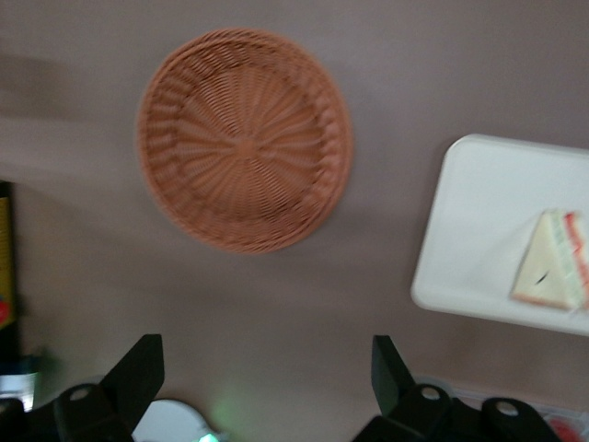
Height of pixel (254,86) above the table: 1.5 centimeters
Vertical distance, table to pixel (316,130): 1.6 centimeters
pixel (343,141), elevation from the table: 5.8 centimeters
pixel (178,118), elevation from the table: 1.5 centimeters
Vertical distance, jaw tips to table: 39.0 centimeters
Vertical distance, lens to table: 53.2 centimeters
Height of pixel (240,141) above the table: 1.5 centimeters
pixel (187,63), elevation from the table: 4.7 centimeters
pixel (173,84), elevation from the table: 4.1 centimeters
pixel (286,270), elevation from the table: 0.0 centimeters
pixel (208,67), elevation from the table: 2.5 centimeters
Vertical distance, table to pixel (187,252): 0.0 centimeters
